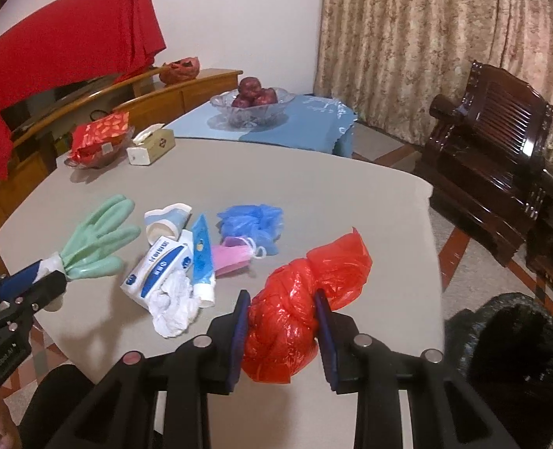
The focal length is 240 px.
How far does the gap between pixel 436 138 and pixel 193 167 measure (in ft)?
3.988

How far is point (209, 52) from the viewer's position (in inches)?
56.13

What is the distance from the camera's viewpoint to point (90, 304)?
10.65 inches

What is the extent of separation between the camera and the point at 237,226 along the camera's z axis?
0.324 metres

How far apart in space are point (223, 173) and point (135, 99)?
97.3 centimetres

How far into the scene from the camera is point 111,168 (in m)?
0.568

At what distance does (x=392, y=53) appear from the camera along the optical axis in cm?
150.9

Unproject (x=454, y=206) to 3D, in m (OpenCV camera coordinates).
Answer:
(0.963, -0.111, 1.041)

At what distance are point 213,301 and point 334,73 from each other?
8.224 ft

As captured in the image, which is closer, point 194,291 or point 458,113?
point 194,291

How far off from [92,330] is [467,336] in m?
0.500

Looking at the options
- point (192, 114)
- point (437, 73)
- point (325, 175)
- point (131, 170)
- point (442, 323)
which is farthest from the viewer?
point (437, 73)

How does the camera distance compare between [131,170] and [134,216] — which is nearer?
[134,216]

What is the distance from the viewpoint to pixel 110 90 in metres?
0.818

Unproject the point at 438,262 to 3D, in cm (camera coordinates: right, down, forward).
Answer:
(26.3, 5.9, 32.3)

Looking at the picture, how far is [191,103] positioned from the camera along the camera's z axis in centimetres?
122.2

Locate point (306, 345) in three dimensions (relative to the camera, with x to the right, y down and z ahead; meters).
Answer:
(0.013, 0.052, 0.094)

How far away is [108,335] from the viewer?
24.0 centimetres

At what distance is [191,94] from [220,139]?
2.762 ft

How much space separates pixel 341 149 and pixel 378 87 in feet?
4.380

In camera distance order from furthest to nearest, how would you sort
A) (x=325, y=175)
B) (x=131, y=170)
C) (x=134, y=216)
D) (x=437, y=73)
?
(x=437, y=73) > (x=131, y=170) > (x=325, y=175) > (x=134, y=216)

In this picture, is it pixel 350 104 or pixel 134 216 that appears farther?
pixel 350 104

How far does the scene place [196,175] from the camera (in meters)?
0.501
